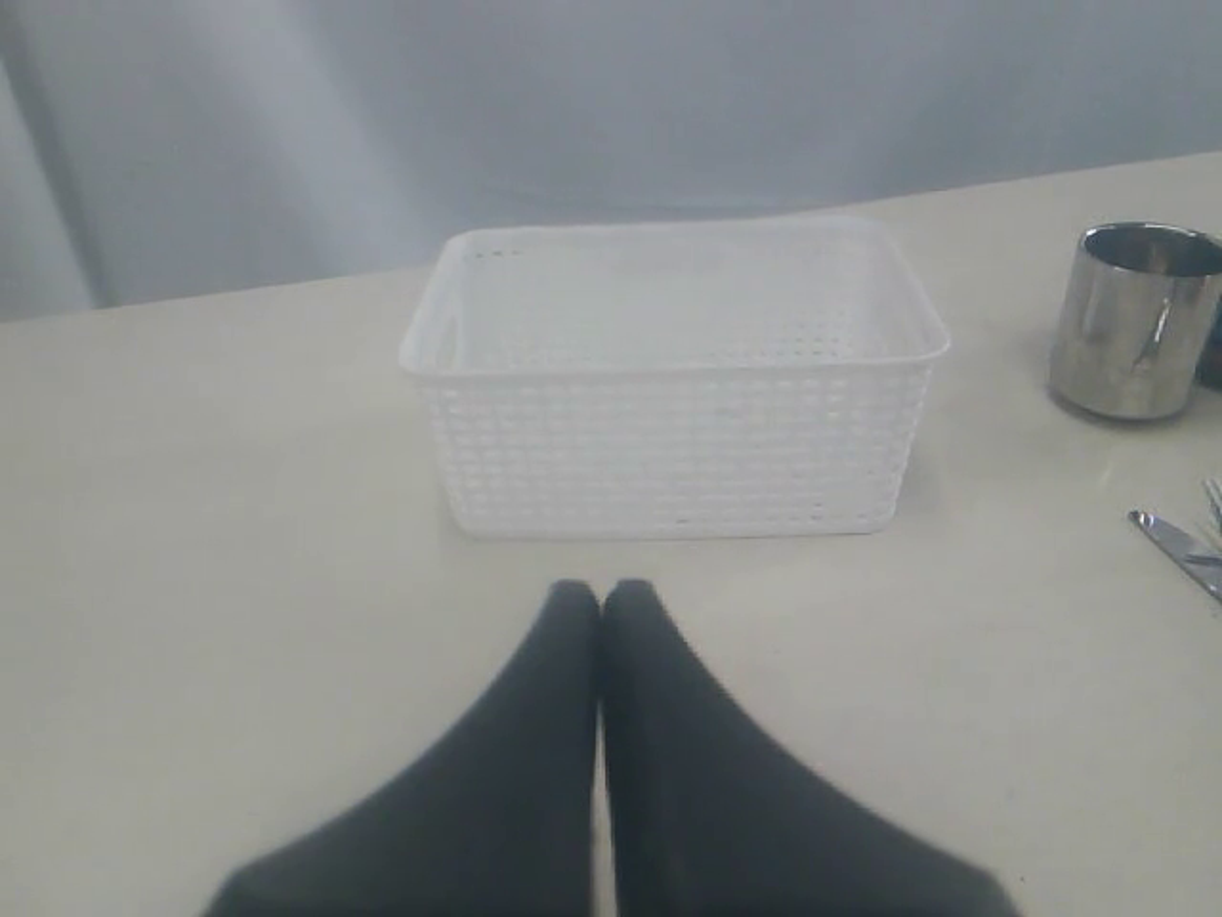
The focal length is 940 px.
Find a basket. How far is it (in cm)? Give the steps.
Location: (669, 381)
Endpoints: (420, 388), (929, 371)
Size in pixels = √((929 - 420)² + (388 - 371)²) = 509 px
True size ≈ 19.6 cm
Depth = focal length × true size / size in pixels = 940 × 19.6 / 509 = 36.2 cm
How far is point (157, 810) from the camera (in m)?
0.325
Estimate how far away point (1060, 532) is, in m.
0.407
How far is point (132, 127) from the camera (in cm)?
68.3
